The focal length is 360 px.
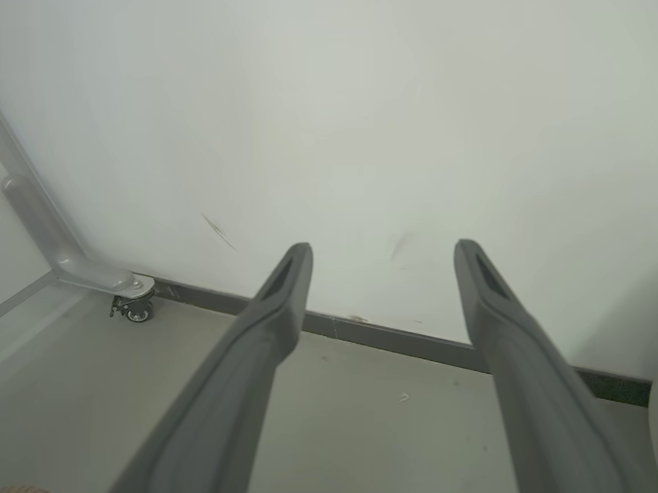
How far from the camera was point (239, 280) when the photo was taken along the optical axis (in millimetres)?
567

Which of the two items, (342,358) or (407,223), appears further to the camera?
(342,358)

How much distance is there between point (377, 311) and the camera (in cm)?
48.7

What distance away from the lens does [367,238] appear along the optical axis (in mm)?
414

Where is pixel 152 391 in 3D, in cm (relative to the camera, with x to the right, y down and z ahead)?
(-24.7, 20.6, 53.3)

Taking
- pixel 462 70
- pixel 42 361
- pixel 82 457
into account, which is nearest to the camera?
pixel 462 70

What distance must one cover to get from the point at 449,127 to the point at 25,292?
2.322 ft

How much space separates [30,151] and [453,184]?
0.63 meters

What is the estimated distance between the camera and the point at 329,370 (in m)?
0.52

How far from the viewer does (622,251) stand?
0.970 feet

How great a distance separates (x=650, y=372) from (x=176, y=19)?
2.035 feet

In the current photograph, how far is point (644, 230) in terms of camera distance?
276 mm

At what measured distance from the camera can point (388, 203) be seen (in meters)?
0.37

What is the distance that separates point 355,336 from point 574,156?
1.220ft

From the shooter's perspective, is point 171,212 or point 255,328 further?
point 171,212

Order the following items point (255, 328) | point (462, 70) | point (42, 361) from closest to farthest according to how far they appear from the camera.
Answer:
1. point (255, 328)
2. point (462, 70)
3. point (42, 361)

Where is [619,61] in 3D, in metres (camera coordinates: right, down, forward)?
(0.199, -0.127, 0.219)

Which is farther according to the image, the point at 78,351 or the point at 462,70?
the point at 78,351

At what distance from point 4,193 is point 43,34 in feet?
0.90

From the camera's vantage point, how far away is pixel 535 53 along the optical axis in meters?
0.24

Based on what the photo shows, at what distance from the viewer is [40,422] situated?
0.52 metres

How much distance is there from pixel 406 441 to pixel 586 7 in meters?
0.45

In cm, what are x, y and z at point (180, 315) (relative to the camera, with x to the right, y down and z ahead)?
(-25.5, 11.8, 65.1)
